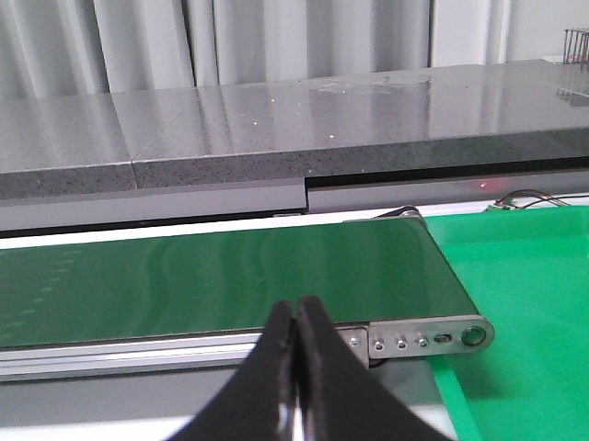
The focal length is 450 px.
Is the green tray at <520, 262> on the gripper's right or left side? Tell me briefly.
Right, judging by the image.

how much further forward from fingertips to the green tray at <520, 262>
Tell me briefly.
Roughly 32.3 cm ahead of the tips.

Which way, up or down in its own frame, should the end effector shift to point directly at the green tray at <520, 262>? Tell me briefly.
It's down.

